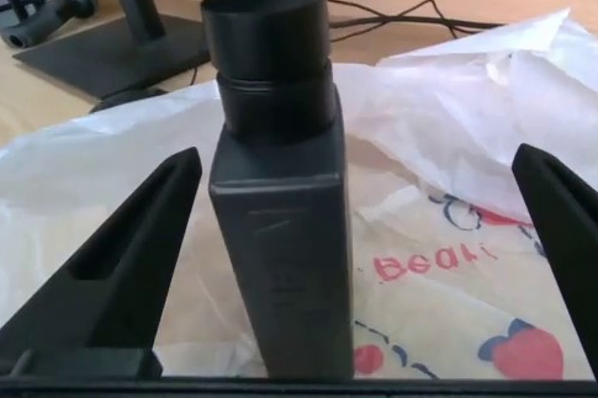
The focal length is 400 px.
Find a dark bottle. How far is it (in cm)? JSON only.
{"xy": [278, 168], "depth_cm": 11.0}
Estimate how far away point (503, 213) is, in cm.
19.8
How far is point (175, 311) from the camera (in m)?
0.197
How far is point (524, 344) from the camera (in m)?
0.155
